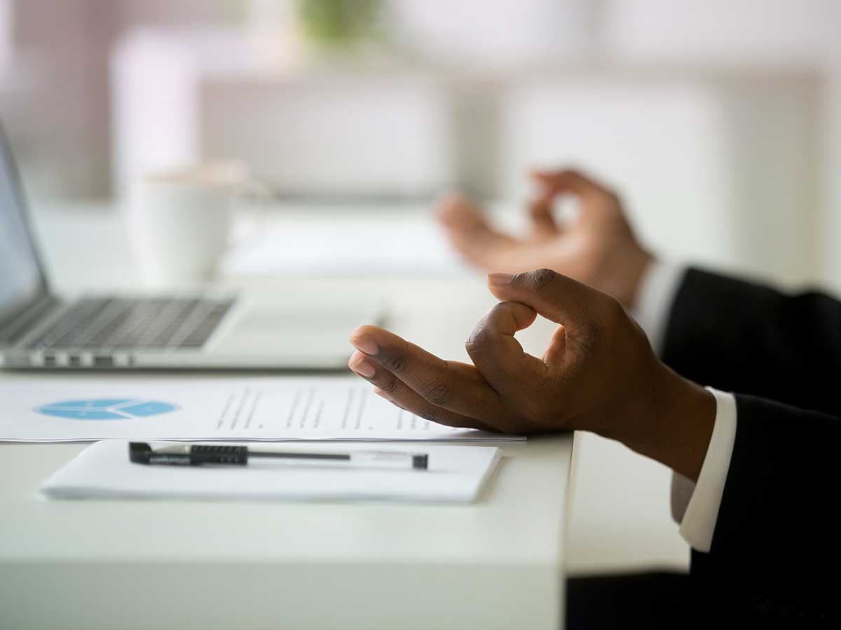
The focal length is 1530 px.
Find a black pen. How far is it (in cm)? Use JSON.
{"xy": [290, 457], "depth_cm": 66.9}
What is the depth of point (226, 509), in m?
0.627
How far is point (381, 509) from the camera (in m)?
0.627
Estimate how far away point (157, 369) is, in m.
0.869
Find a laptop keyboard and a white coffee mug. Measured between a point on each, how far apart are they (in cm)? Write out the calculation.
Laptop keyboard: at (134, 323), depth ≈ 93.6 cm
White coffee mug: at (186, 218), depth ≈ 116.0 cm
Gap in the image plane ≈ 7.8 cm
Depth gap = 116.0 - 93.6 = 22.4 cm
Total distance = √(gap in the image plane² + depth gap²) = √(7.8² + 22.4²) = 23.7 cm
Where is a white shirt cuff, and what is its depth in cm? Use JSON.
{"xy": [707, 478], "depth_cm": 73.7}
